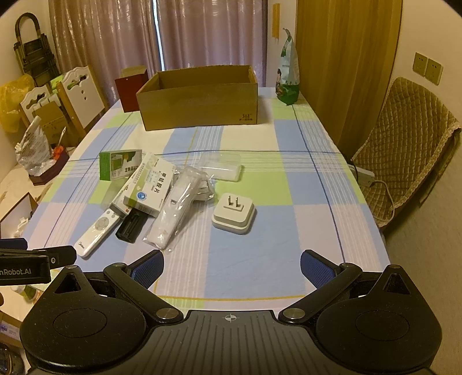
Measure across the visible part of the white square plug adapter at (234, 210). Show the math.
True span ≈ 6.2 cm
Endpoints: (228, 231), (239, 195)
Apparent span = √((239 - 228)² + (231 - 195)²) = 38 px
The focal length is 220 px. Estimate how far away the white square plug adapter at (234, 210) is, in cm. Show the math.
Depth = focal length × true span / apparent span = 220 × 6.2 / 38 = 35.9 cm
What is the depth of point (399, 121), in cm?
64.4
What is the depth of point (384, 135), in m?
0.754
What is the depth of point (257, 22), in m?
1.143
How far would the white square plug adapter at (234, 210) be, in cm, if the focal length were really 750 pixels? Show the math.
Depth = focal length × true span / apparent span = 750 × 6.2 / 38 = 122.4 cm
